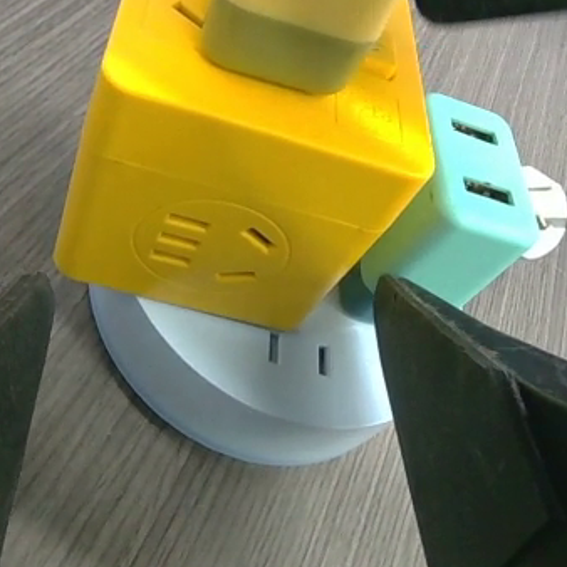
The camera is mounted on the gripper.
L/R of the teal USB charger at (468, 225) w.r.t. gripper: right
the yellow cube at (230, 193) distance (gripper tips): 0.039 m
